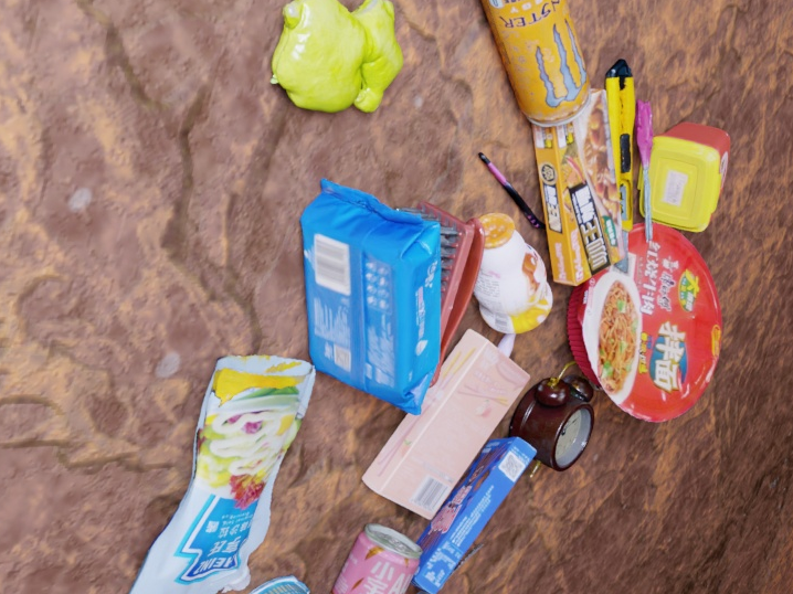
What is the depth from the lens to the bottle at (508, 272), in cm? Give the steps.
Opposite edges: (503, 213), (502, 334)
True size across the line of sight ≈ 9.9 cm
Apparent size = sqrt((503 - 502)^2 + (334 - 213)^2) = 121 px
Focal length ≈ 1010 px
Distance = focal length * true size / apparent size = 1010 * 9.9 / 121 = 82.6 cm
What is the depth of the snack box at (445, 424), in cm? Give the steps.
Opposite edges: (509, 341), (394, 503)
True size across the line of sight ≈ 17.0 cm
Apparent size = sqrt((509 - 394)^2 + (503 - 341)^2) = 199 px
Distance = focal length * true size / apparent size = 1010 * 17.0 / 199 = 86.3 cm
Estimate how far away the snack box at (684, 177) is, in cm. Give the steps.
Opposite edges: (689, 122), (689, 232)
True size across the line of sight ≈ 10.9 cm
Apparent size = 232 - 122 = 110 px
Distance = focal length * true size / apparent size = 1010 * 10.9 / 110 = 100.1 cm
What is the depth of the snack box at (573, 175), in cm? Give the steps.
Opposite edges: (590, 89), (615, 263)
True size across the line of sight ≈ 15.1 cm
Apparent size = sqrt((615 - 590)^2 + (263 - 89)^2) = 176 px
Distance = focal length * true size / apparent size = 1010 * 15.1 / 176 = 86.7 cm
